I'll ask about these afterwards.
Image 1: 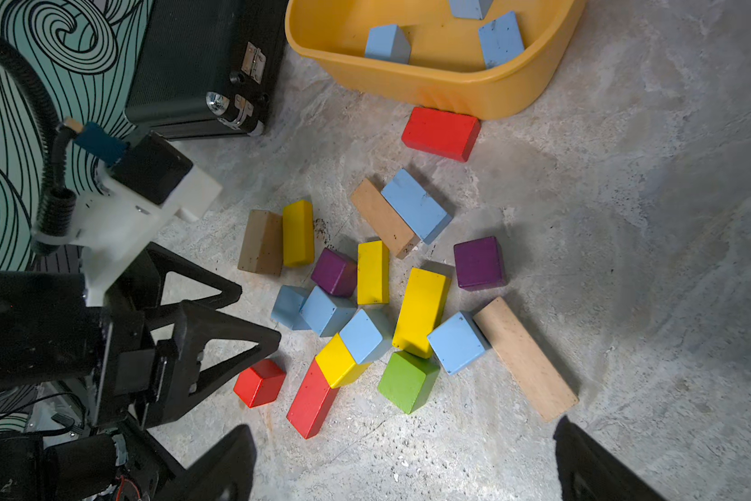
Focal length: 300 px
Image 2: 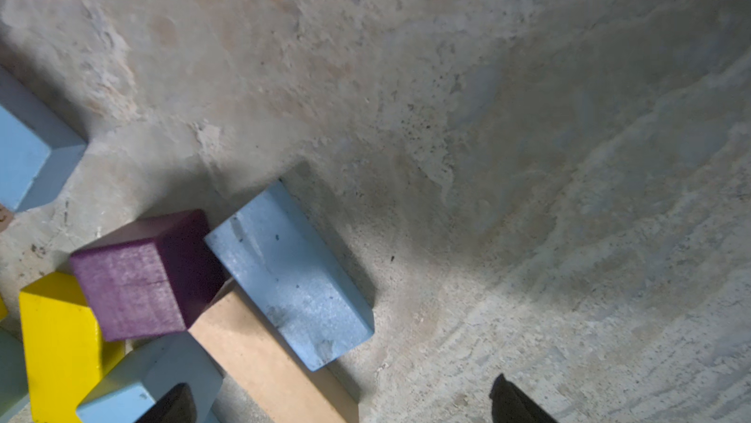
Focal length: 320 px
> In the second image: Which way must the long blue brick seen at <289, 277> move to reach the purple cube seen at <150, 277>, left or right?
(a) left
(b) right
(a) left
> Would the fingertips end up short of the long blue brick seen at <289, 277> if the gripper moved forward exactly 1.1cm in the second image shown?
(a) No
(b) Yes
(b) Yes
